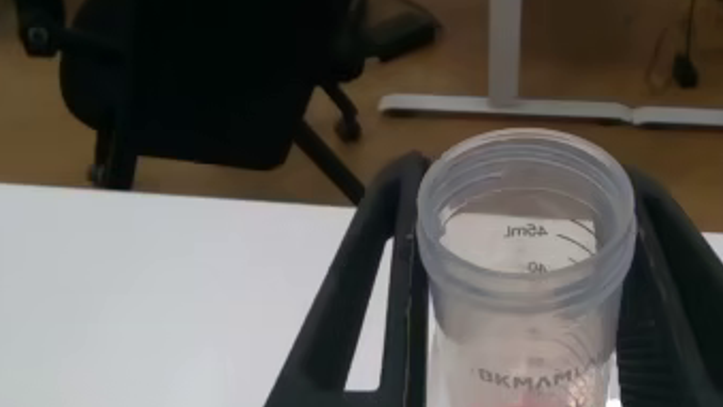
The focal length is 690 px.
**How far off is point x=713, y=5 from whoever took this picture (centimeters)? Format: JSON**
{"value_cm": 193.7}

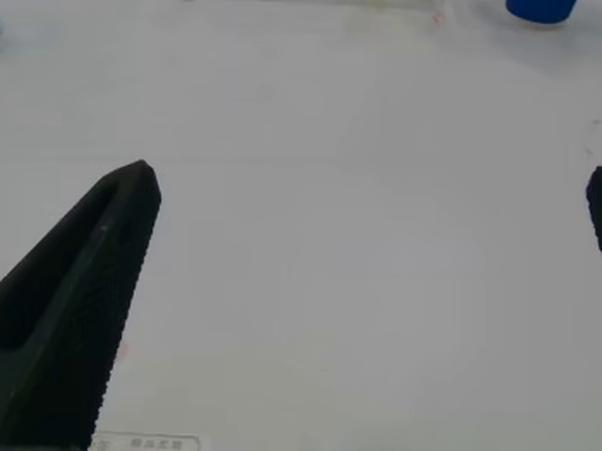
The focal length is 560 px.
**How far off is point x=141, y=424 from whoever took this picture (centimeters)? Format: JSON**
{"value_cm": 23.0}

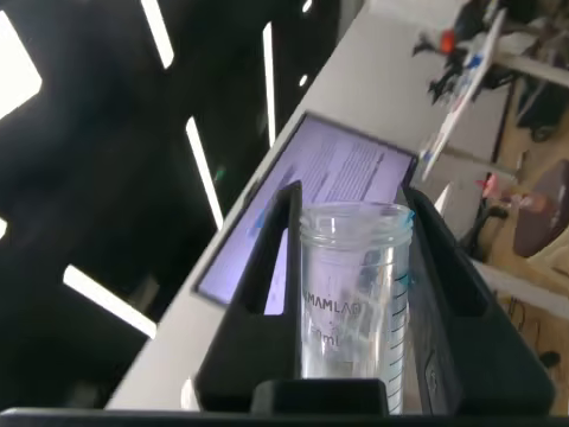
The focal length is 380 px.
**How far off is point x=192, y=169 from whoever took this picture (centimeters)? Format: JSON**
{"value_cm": 472.8}

